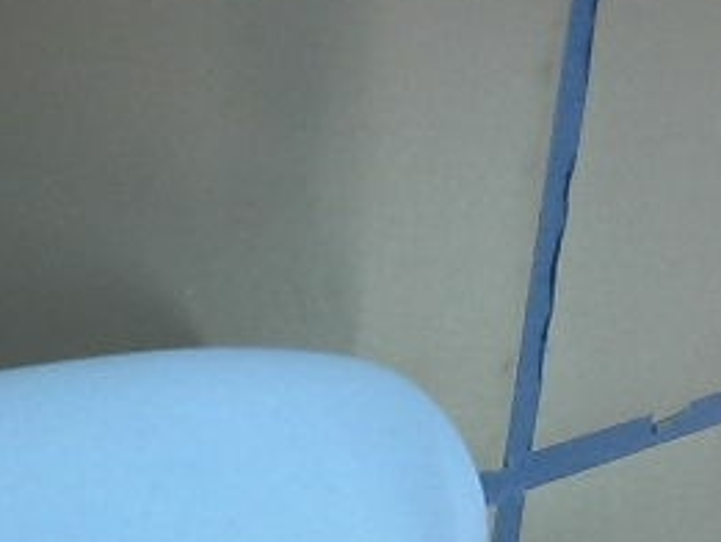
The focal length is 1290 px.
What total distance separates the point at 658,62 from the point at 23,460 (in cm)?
20.0

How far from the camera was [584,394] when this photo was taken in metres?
0.31

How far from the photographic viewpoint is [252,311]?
23.2 cm

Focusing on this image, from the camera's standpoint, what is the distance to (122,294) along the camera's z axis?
21.1 centimetres

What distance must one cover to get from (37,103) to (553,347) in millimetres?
148

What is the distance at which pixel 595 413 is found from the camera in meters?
0.32

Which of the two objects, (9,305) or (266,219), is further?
(266,219)

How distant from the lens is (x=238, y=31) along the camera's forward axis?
8.48 inches

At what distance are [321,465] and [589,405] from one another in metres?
0.16

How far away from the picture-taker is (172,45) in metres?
0.21

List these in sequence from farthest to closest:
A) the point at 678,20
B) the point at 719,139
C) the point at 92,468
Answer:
the point at 719,139 → the point at 678,20 → the point at 92,468

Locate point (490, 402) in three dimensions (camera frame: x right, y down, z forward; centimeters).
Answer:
(2.9, 2.9, 28.9)

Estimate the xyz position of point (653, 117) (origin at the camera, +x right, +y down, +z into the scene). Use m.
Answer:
(0.065, -0.034, 0.304)

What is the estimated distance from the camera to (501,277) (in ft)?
0.92

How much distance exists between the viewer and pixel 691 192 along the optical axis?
1.058 ft

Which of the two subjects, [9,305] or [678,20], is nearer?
[9,305]

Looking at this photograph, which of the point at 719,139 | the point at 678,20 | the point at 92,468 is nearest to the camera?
the point at 92,468

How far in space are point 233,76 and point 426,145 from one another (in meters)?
0.05

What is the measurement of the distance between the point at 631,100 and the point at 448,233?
60 millimetres

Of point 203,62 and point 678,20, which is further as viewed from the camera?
point 678,20

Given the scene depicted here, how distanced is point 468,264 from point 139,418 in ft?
0.42

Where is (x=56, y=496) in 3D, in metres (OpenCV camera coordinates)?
(-0.033, 0.024, 0.137)

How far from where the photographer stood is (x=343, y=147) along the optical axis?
0.24 metres
